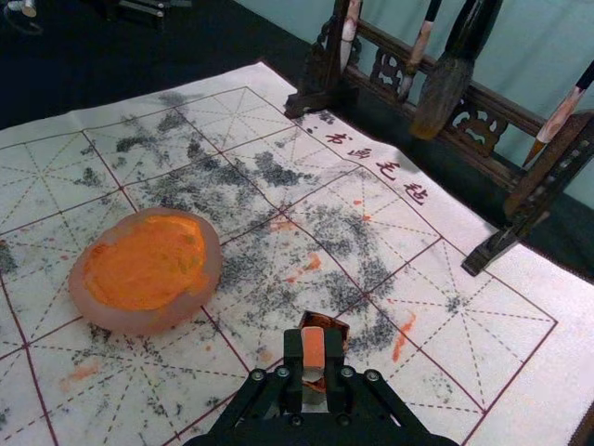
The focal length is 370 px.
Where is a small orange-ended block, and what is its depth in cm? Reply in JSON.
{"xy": [312, 334], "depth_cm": 15.2}
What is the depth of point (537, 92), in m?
0.358
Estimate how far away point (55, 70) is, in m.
0.432
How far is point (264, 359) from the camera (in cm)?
22.6
